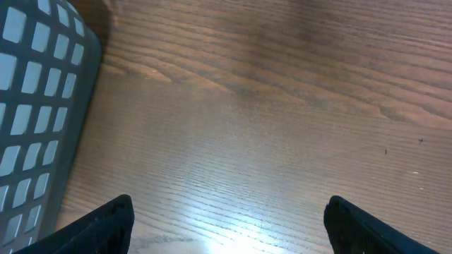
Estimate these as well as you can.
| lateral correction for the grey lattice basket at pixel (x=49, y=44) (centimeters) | left by 16 |
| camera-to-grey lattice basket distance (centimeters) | 20 |
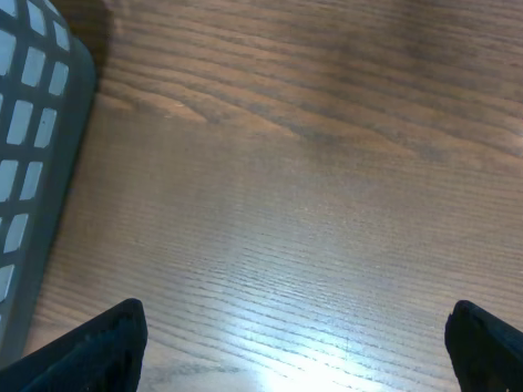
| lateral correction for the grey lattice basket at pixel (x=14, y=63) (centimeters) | left by 16 |
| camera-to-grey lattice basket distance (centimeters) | 20 |
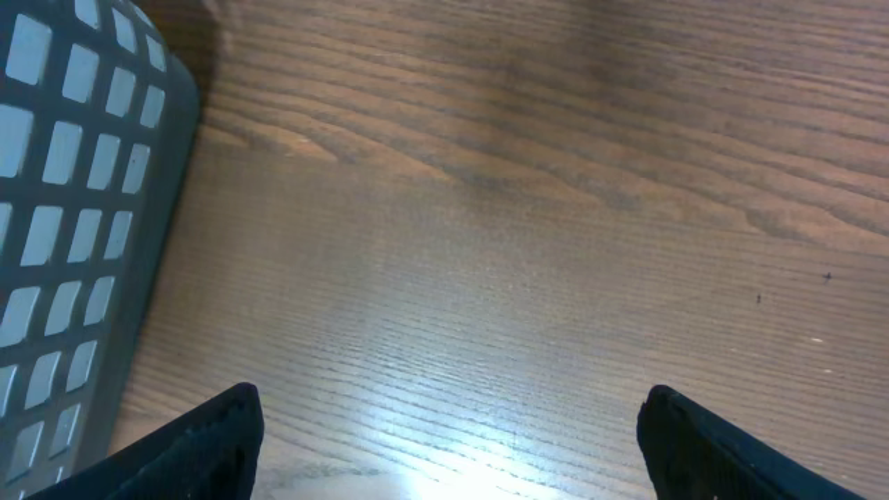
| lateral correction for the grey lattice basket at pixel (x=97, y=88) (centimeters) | left by 16 |
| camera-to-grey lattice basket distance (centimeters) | 20 |
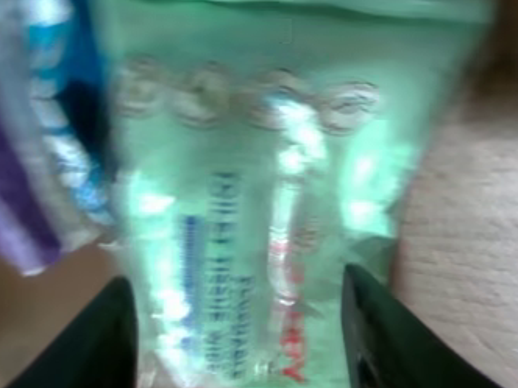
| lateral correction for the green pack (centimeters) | right by 1 |
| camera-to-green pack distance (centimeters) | 10 |
